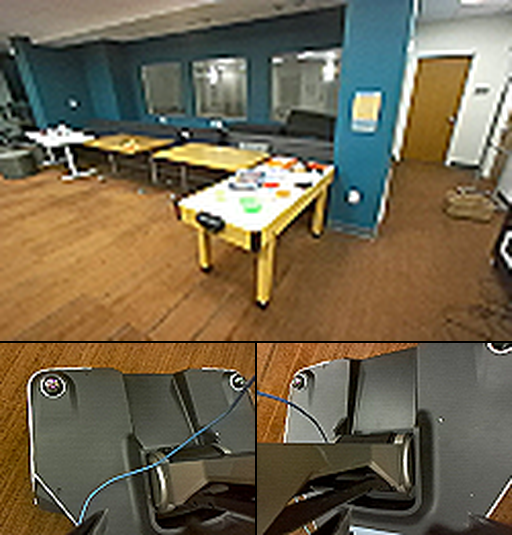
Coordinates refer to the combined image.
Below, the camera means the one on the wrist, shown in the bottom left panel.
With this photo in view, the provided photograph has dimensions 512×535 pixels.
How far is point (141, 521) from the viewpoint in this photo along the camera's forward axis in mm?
372

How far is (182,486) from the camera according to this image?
324mm

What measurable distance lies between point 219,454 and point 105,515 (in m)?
0.335

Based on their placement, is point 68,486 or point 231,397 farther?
point 231,397

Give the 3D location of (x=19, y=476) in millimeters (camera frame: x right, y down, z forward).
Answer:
(-368, 129, 641)

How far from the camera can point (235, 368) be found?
0.976 m

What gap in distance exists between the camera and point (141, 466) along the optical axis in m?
0.382

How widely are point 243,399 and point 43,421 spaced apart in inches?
22.86

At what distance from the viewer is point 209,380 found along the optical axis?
1.825 ft

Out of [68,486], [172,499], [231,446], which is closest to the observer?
[172,499]

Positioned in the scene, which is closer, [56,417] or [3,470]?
[56,417]

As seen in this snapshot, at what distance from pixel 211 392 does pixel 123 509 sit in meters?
0.419

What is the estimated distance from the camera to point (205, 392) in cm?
54.1

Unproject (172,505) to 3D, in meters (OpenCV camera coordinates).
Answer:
(0.085, 0.125, 0.346)

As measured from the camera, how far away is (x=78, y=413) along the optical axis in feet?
1.386

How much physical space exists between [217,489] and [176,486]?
71 mm

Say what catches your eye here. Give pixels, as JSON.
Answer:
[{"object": "blue cable", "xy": [176, 450]}]

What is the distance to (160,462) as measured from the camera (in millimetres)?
349
